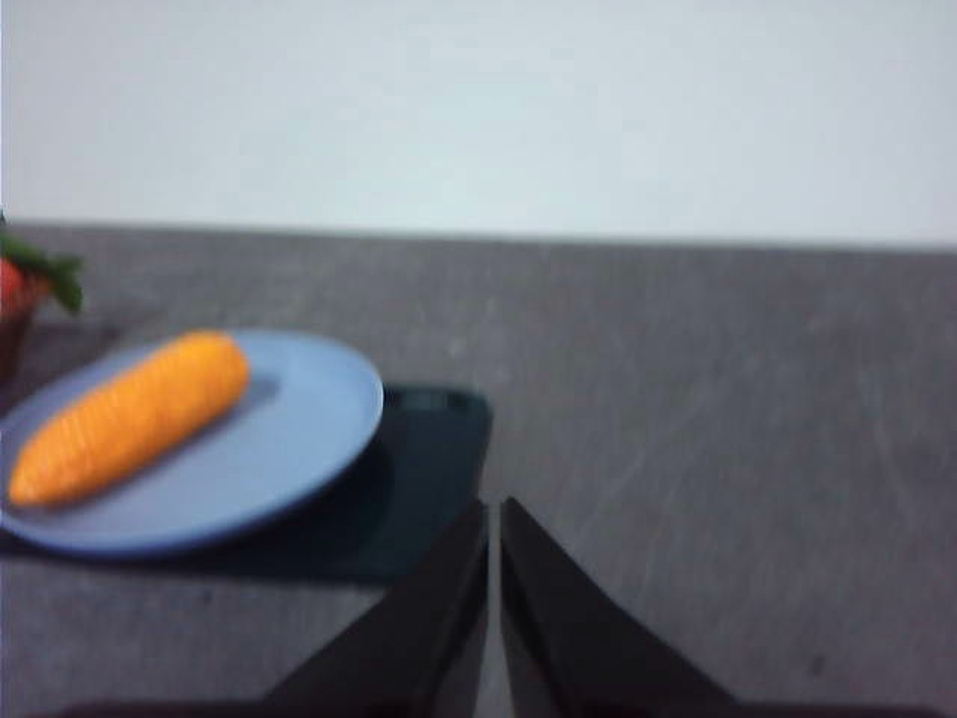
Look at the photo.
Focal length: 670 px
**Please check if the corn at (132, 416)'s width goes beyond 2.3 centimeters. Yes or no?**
Yes.

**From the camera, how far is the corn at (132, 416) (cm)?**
I'd estimate 33.8 centimeters.

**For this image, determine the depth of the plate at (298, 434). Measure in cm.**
38.6 centimeters or so.

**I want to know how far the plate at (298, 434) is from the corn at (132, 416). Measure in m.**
0.085 meters

